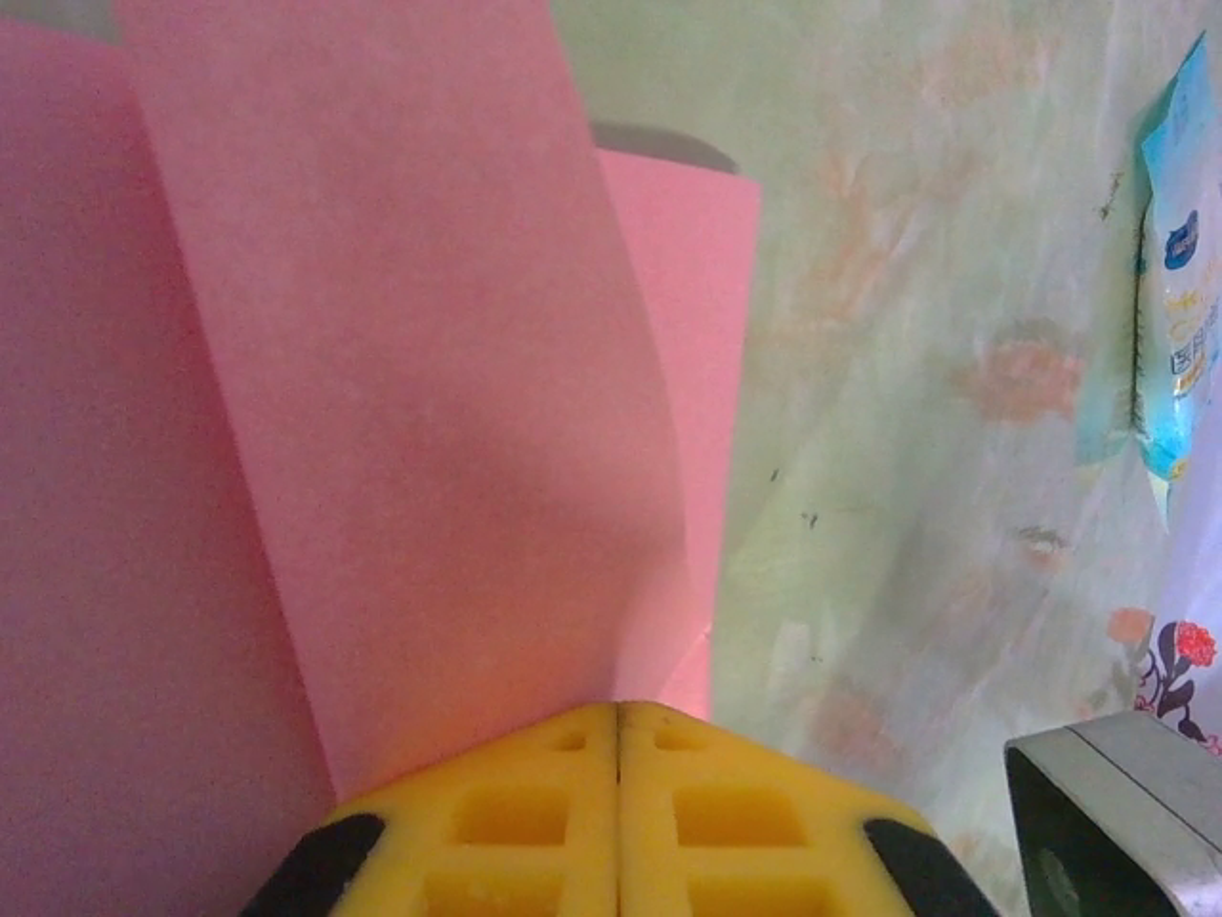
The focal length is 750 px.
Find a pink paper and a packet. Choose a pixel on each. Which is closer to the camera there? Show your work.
Pink paper: pixel (163, 772), depth ≈ 5.8 cm
Packet: pixel (1180, 268), depth ≈ 26.6 cm
Comparison: 5.8 < 26.6
Closer to the camera: pink paper
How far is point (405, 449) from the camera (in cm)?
6.6
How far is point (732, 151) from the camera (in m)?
0.094
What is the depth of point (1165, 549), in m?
0.486
